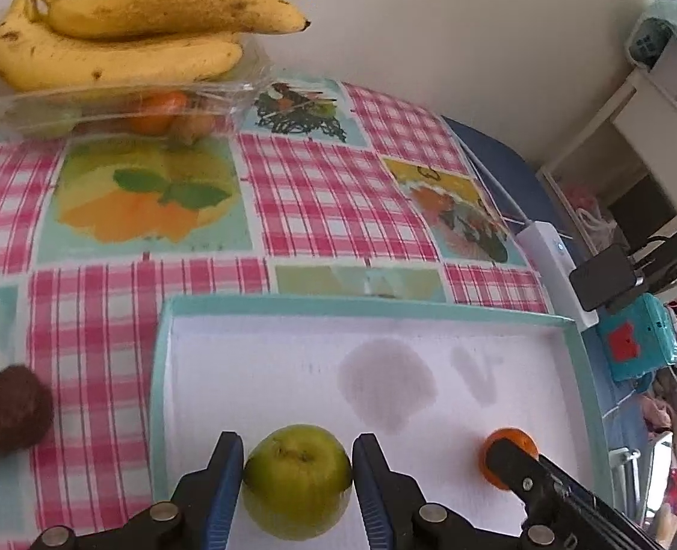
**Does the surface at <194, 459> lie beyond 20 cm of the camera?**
no

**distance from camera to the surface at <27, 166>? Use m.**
approx. 0.164 m

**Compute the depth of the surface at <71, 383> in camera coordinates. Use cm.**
approx. 12.1 cm

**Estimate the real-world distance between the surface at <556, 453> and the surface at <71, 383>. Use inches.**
approx. 12.0 in

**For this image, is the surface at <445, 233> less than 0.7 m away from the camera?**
yes

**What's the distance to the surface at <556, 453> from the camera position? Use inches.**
approx. 8.4 in

